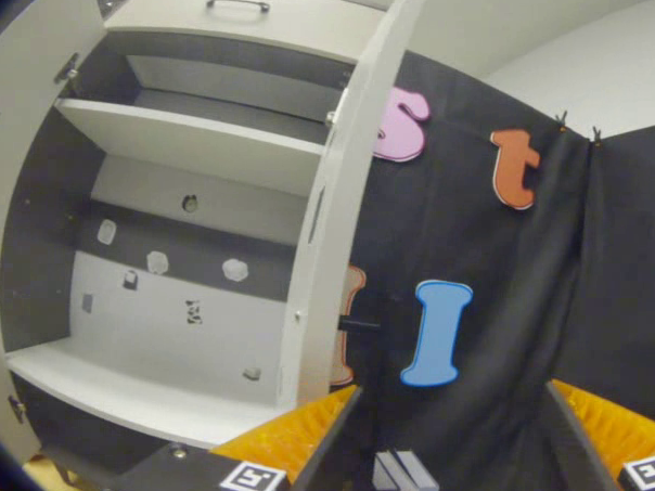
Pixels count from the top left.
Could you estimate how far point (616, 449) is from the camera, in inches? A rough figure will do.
2 in
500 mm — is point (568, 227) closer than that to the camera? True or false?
false
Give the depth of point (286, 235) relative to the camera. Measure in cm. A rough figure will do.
73 cm
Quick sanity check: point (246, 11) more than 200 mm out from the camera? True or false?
true
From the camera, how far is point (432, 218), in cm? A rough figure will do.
88 cm
